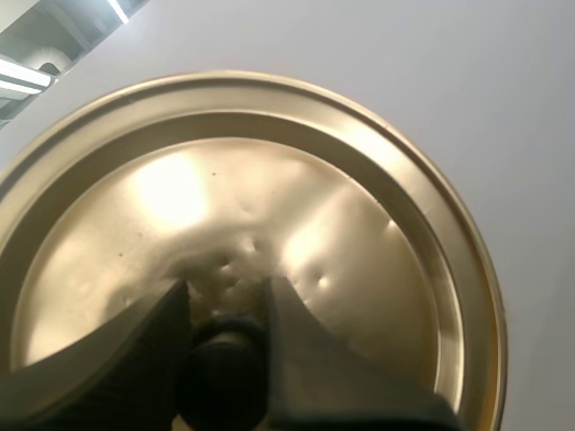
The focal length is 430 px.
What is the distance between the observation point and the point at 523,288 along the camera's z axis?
1.614 feet

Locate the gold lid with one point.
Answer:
(249, 166)

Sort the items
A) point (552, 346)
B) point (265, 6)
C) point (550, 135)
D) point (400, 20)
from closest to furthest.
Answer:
point (265, 6) < point (400, 20) < point (550, 135) < point (552, 346)

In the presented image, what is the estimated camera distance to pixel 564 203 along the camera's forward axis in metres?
0.479

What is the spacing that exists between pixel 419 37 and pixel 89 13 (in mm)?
544

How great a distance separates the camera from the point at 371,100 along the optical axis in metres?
0.408

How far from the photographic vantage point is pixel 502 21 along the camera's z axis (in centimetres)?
42.4

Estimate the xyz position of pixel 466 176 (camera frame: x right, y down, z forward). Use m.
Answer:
(0.187, -0.041, 0.449)

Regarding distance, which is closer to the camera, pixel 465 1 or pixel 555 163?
pixel 465 1

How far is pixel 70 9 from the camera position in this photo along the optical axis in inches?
25.79

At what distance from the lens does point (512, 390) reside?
0.518 m

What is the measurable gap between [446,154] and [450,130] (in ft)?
0.081

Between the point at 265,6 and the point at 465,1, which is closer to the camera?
the point at 265,6

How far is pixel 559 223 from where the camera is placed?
0.484m

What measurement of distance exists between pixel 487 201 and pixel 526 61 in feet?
0.492

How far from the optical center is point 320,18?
377 mm

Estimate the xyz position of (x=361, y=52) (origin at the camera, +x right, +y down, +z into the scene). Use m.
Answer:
(0.069, -0.154, 0.398)
